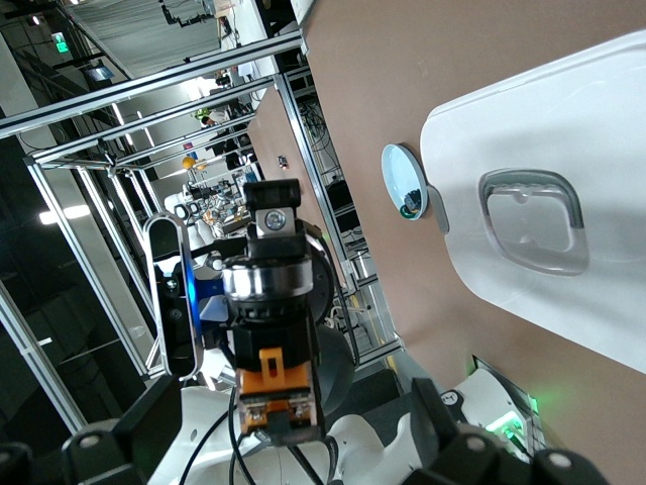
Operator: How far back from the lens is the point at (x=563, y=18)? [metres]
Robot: 0.409 metres
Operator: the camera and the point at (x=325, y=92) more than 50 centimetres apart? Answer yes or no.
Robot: yes
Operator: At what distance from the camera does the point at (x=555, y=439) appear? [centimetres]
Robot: 72.9 centimetres
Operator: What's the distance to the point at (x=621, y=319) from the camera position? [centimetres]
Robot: 28.8 centimetres
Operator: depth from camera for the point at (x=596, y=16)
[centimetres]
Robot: 37.8 centimetres
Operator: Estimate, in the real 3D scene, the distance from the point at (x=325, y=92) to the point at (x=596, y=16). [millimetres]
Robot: 962 millimetres
